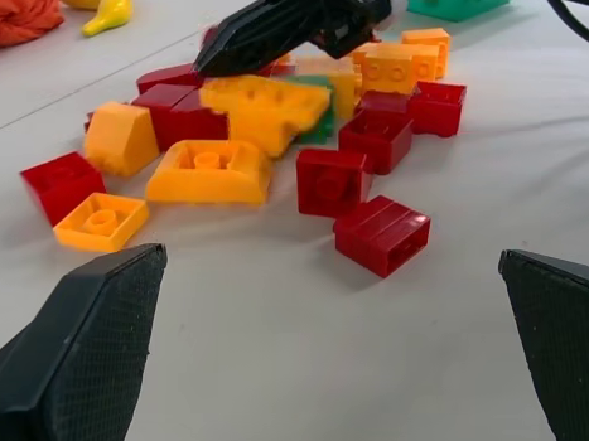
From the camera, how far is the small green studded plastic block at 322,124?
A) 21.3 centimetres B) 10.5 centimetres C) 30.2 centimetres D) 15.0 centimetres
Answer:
C
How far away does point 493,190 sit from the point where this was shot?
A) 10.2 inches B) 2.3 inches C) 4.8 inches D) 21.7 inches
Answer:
A
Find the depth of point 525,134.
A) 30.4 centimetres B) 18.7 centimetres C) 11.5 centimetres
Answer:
A
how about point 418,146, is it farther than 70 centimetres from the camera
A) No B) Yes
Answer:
A
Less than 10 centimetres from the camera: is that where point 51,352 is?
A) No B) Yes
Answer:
B
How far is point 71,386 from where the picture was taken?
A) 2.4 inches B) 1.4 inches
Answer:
A
